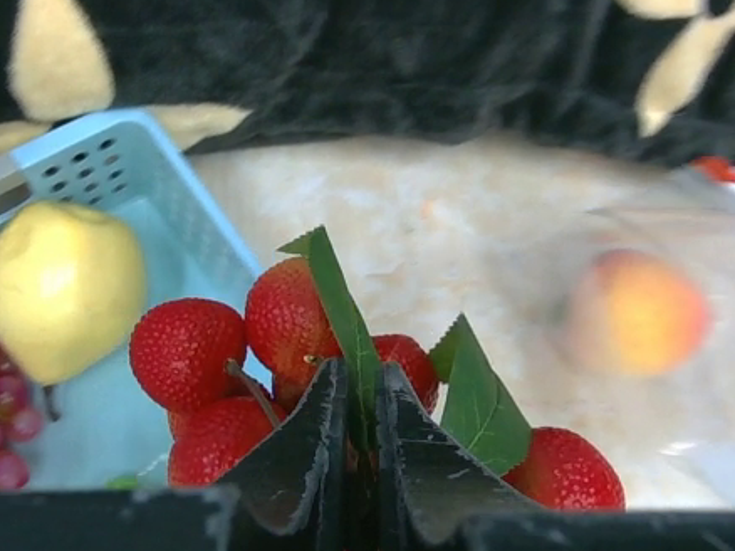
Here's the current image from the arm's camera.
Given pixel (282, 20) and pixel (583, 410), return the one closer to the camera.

pixel (282, 20)

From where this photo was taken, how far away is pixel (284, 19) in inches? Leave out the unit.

12

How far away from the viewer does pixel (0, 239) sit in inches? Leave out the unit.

12

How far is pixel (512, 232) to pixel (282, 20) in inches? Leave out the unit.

9

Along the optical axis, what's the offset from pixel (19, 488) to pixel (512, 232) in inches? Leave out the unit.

6

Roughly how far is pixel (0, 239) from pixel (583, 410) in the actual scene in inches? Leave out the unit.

14

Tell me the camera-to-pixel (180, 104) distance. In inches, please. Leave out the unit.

13

